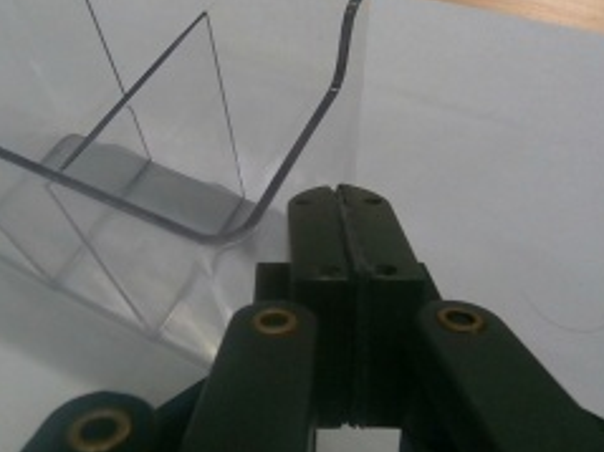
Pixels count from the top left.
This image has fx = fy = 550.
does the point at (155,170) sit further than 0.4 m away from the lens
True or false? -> False.
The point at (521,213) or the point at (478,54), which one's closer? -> point at (521,213)
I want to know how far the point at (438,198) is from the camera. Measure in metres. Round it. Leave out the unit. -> 0.20
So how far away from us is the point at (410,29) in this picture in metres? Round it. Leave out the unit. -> 0.25
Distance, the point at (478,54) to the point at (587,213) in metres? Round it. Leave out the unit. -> 0.09
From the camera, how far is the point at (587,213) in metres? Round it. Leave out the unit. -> 0.19
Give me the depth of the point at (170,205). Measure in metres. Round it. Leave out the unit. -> 0.20
